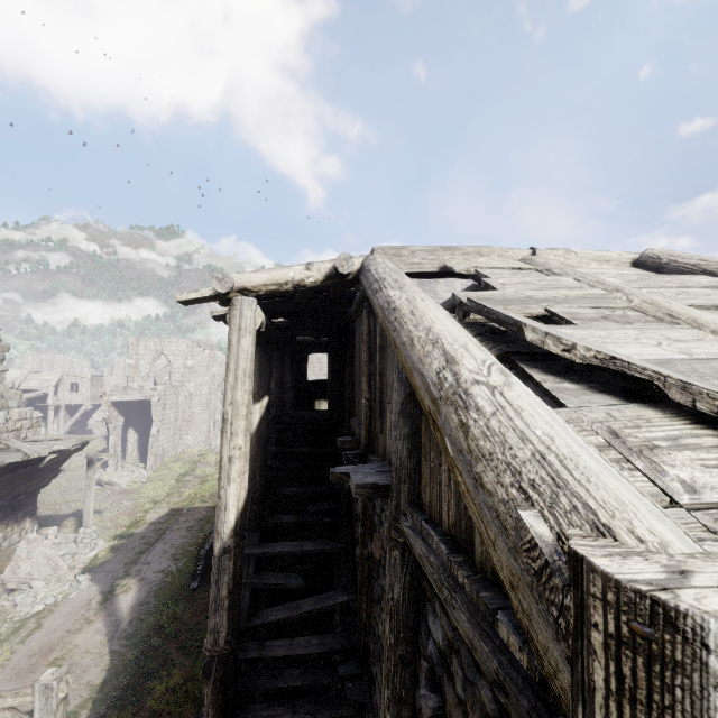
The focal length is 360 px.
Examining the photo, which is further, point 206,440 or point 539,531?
point 206,440

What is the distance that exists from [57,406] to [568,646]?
4480cm

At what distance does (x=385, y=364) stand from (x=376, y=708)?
156 inches

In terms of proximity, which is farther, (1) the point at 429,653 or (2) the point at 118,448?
(2) the point at 118,448

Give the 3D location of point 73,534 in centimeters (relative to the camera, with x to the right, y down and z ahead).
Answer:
(-1427, 877, 1794)

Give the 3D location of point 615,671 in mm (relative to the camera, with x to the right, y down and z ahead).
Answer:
(564, 687, 790)

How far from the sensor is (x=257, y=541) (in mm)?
7238

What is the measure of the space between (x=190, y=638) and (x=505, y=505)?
50.2ft

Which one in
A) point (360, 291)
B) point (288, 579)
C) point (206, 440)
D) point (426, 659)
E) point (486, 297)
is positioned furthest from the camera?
point (206, 440)

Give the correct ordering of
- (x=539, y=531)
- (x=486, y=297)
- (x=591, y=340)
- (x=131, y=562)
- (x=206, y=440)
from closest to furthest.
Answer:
(x=539, y=531) < (x=591, y=340) < (x=486, y=297) < (x=131, y=562) < (x=206, y=440)

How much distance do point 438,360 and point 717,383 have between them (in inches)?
67.2

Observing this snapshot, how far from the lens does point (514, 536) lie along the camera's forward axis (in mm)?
1203

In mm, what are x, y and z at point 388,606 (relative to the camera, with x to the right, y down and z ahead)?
(250, 2081, 3020)

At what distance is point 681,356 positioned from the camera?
2582 mm

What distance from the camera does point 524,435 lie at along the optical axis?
1455mm

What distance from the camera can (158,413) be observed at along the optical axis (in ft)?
97.1

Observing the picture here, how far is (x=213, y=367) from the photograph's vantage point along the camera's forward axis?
1374 inches

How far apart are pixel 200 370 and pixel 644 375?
36931 mm

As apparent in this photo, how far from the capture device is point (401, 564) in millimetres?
2902

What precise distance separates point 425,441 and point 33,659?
16.1 metres

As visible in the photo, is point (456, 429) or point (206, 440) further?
point (206, 440)

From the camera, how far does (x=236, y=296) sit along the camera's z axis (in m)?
5.59

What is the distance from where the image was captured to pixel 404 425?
10.1ft
